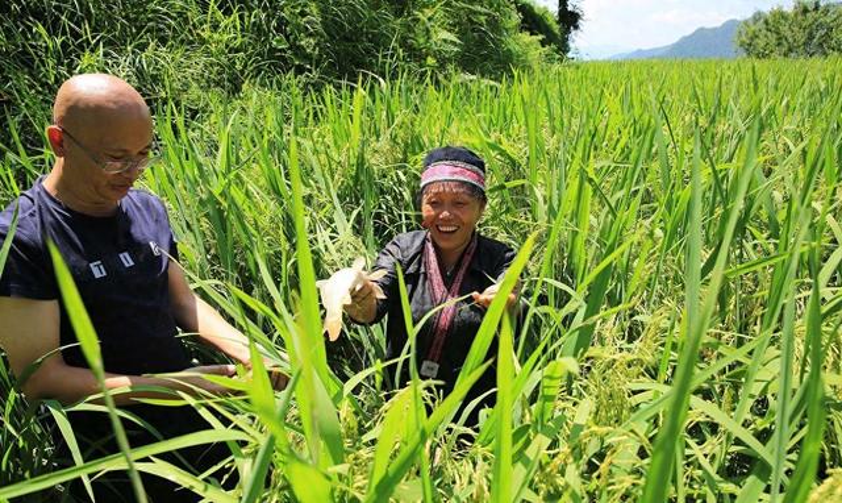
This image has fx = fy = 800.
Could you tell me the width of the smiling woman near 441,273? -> 1.4 feet, roughly.
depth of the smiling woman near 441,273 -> Its depth is about 7.8 feet.
